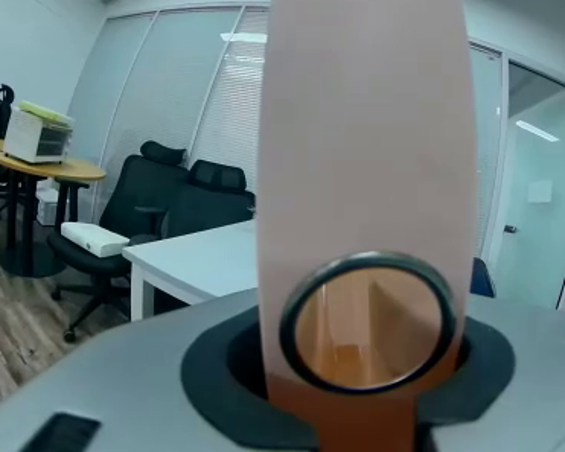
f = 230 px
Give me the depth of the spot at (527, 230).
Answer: roughly 4.4 ft
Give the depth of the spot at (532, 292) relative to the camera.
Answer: roughly 4.5 ft
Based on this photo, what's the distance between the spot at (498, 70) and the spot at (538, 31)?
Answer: roughly 2.4 ft
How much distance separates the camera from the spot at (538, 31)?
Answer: roughly 2.2 ft
